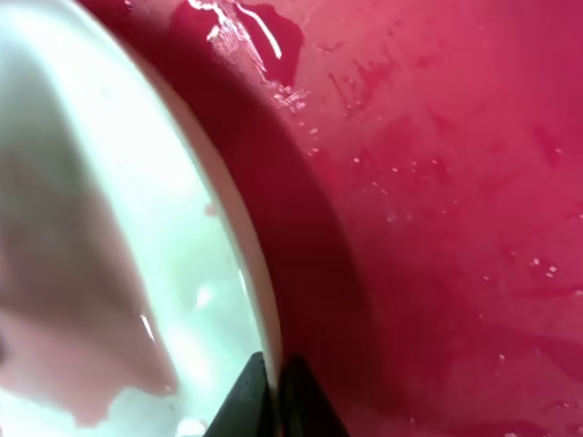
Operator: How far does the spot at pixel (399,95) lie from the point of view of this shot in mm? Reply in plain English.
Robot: Maybe 77 millimetres.
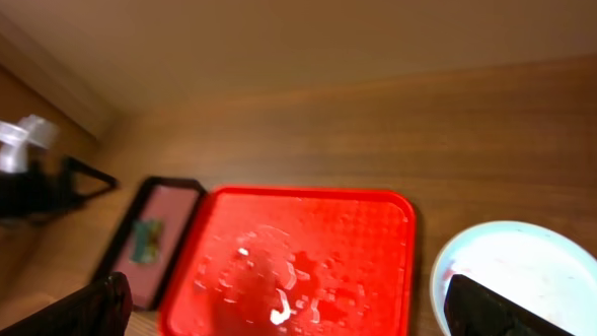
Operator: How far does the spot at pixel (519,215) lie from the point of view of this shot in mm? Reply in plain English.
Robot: Maybe 452 millimetres.
